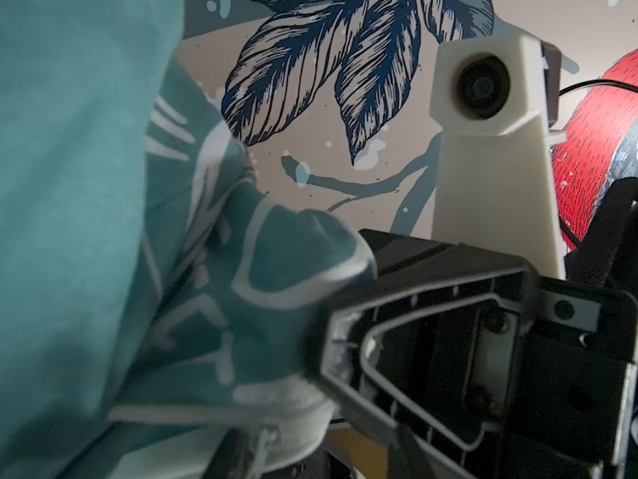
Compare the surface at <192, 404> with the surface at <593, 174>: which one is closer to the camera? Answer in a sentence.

Depth-wise, of the surface at <192, 404> and the surface at <593, 174>, the nearer is the surface at <192, 404>.

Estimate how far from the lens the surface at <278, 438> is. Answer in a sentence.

The depth of the surface at <278, 438> is 9.9 cm.

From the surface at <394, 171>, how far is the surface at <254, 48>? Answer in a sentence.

Taking depth into account, the surface at <394, 171> and the surface at <254, 48> are 20.8 cm apart.

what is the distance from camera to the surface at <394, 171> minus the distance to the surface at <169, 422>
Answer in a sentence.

Relative to the camera, the surface at <394, 171> is deeper than the surface at <169, 422> by 43.1 cm.

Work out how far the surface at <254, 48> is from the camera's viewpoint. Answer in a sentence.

The surface at <254, 48> appears at a camera distance of 46.4 cm.

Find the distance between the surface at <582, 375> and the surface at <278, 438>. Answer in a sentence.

The actual distance between the surface at <582, 375> and the surface at <278, 438> is close to 9.4 cm.

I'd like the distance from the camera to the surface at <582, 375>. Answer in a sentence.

The camera's distance to the surface at <582, 375> comes out to 13.7 cm.

